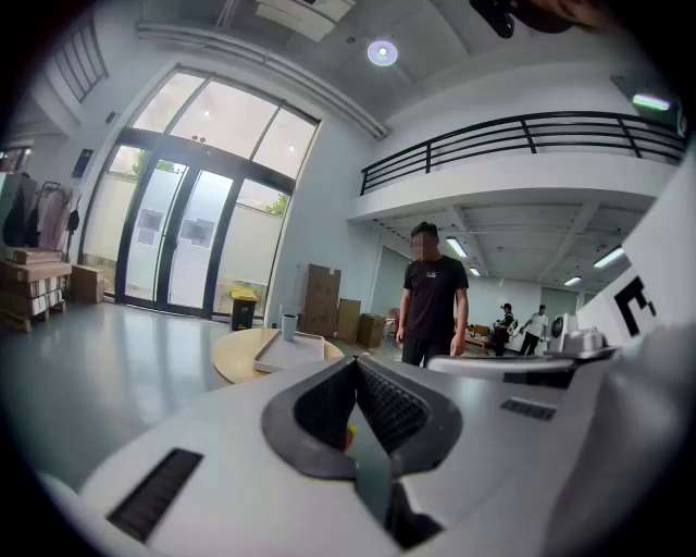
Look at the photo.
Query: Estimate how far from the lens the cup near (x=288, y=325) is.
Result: around 77.3 centimeters
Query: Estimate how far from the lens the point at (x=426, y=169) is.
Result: around 212.6 centimeters
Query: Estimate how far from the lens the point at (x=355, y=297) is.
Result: around 366.8 centimeters
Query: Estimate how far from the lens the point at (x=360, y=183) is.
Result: around 342.3 centimeters
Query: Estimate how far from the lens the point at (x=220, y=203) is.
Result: around 205.3 centimeters
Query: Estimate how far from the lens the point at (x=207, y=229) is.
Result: around 199.4 centimeters
